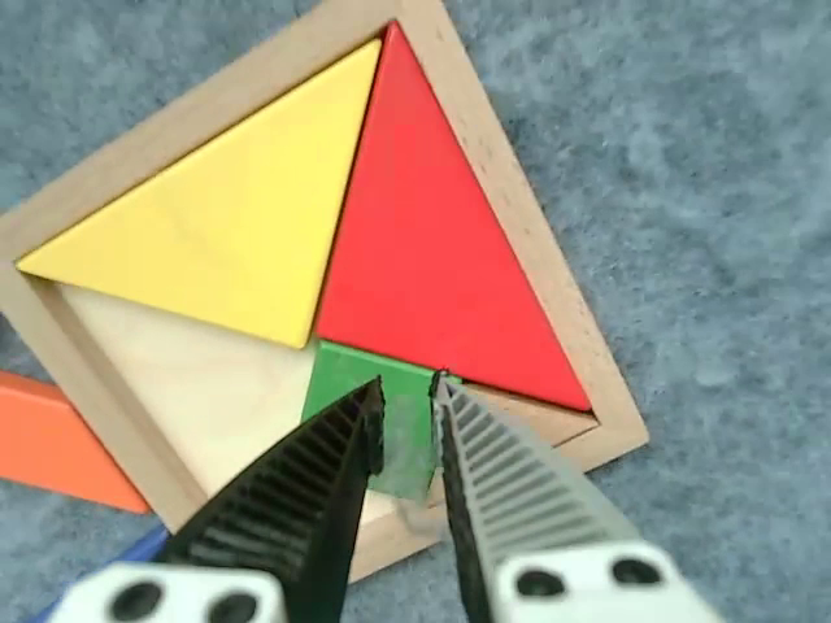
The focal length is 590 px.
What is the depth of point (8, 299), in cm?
13.9
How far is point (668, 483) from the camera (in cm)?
15.6
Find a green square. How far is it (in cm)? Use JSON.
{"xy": [339, 380], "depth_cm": 14.1}
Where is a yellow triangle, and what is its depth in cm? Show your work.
Position in the image: (222, 219)
Endpoints: (196, 150), (309, 333)
Size in pixels = √((309 - 196)² + (333 - 150)²) = 215 px
Real size ≈ 4.7 cm
Distance from the camera = focal length × real size / size in pixels = 590 × 4.7 / 215 = 12.9 cm
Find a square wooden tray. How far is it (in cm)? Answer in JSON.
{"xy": [517, 173], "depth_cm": 12.6}
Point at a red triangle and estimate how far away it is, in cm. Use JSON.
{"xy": [427, 248], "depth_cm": 13.1}
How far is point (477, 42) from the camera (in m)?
0.128
